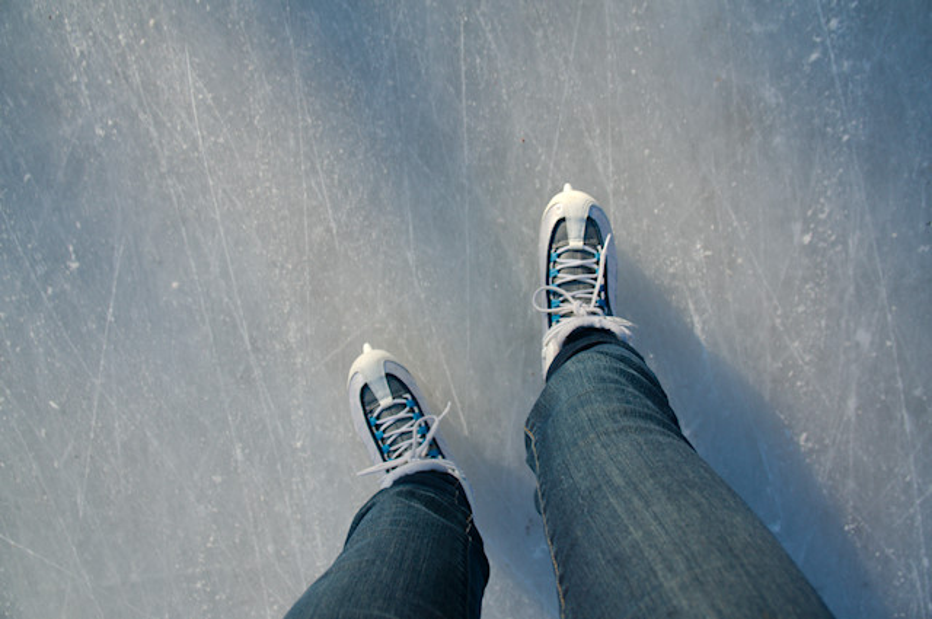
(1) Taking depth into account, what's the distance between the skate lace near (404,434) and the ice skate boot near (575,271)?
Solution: about 30.6cm
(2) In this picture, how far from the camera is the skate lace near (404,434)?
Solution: about 79.0cm
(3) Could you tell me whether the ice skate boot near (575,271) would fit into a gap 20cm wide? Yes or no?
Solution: yes
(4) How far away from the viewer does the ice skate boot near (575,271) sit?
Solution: about 78.5cm
